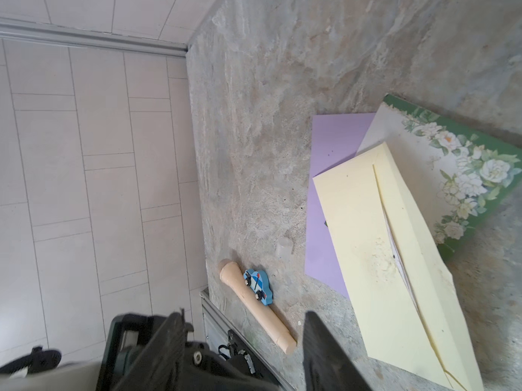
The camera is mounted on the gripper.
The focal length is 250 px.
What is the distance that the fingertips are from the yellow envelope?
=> Around 25.6 cm
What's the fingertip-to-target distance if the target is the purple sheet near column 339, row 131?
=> Around 27.3 cm
